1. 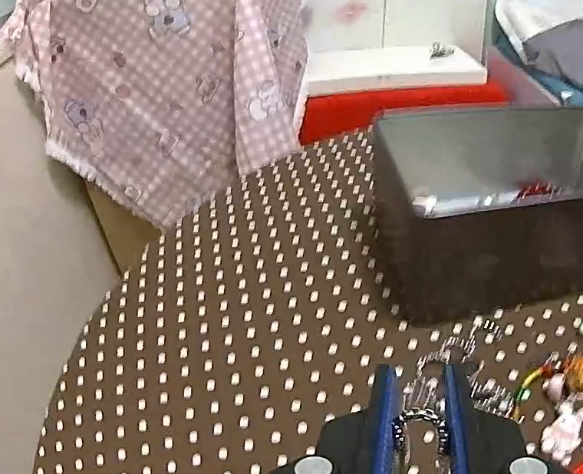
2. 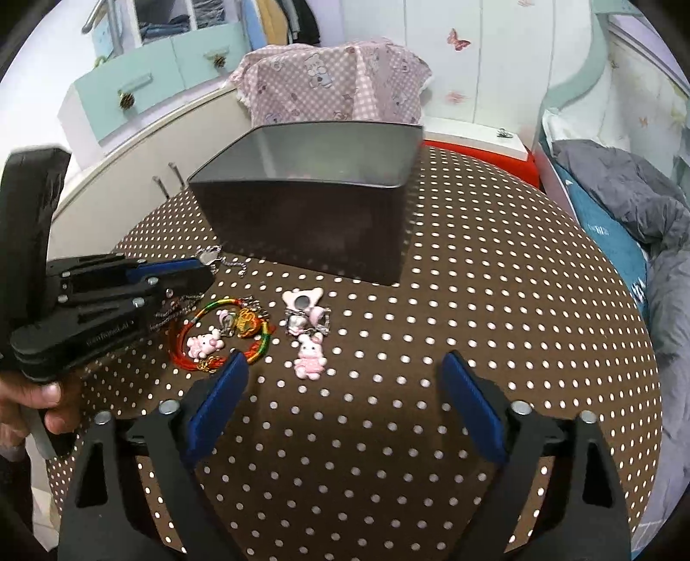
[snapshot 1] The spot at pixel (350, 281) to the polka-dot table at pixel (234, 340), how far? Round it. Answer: 7 centimetres.
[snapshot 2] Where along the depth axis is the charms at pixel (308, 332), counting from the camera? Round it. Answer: 14 centimetres.
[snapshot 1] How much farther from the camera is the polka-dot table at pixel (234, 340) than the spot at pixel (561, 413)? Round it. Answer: 7 centimetres.
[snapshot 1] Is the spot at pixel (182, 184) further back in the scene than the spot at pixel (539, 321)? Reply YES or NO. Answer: YES.
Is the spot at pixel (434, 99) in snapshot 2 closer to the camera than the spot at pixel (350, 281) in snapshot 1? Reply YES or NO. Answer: NO.
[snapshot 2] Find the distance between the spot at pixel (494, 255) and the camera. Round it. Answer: 16 centimetres.
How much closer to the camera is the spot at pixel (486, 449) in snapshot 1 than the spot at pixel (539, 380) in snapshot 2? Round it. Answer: 3 centimetres.
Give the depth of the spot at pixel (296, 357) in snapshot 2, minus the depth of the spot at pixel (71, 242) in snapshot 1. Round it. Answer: -85 centimetres.
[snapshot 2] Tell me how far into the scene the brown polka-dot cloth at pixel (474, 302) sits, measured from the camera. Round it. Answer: 14 centimetres.
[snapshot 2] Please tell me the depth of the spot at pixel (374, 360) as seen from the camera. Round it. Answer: 13 centimetres.
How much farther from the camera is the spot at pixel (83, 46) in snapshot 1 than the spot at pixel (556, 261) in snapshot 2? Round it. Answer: 67 centimetres.
